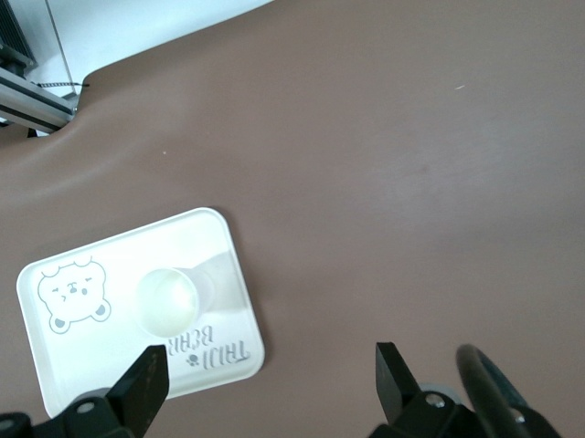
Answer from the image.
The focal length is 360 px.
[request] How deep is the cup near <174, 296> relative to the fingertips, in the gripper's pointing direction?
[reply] 11.4 in.
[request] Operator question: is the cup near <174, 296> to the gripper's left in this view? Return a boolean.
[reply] True
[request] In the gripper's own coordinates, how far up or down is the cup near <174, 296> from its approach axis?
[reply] Down by 2.9 in.
